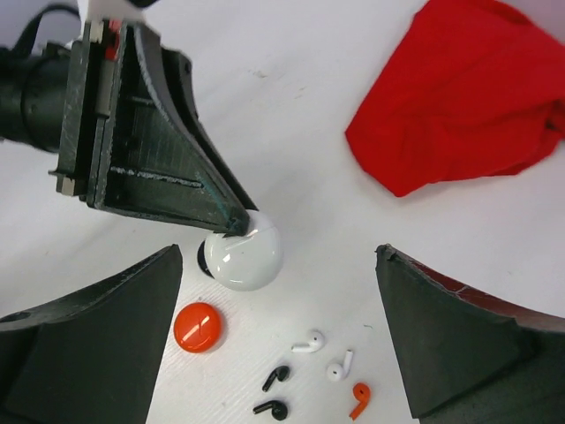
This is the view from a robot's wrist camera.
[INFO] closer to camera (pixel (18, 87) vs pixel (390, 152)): pixel (18, 87)
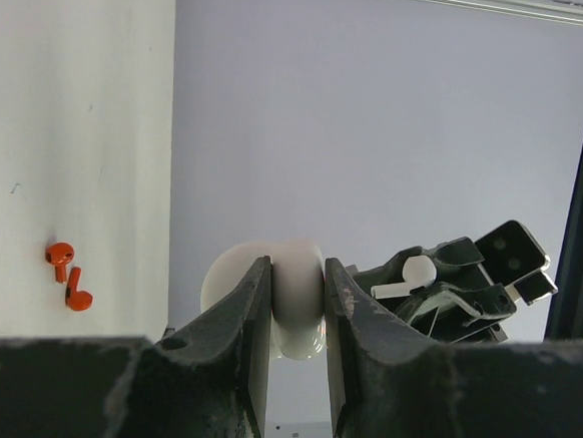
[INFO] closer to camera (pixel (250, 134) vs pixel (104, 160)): pixel (104, 160)
